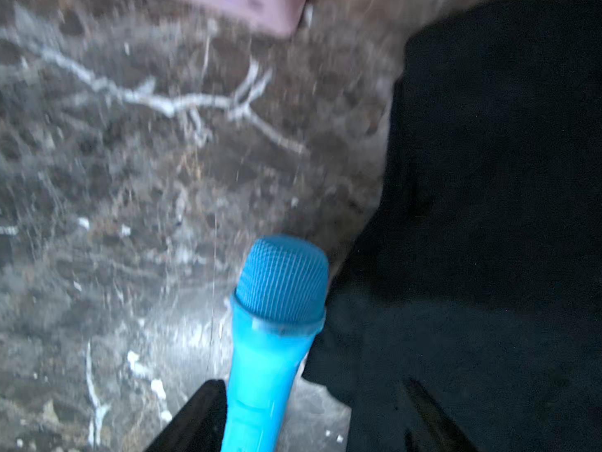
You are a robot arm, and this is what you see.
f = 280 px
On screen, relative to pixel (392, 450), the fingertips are higher.
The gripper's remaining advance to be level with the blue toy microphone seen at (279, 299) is 0.034 m.
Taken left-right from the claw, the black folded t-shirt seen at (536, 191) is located 0.113 m to the right.
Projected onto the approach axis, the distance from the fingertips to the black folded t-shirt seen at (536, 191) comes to 0.069 m.
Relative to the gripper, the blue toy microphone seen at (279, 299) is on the left.
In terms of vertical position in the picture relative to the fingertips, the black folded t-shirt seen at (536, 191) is further up.
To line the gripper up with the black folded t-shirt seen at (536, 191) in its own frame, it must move 0.043 m up.
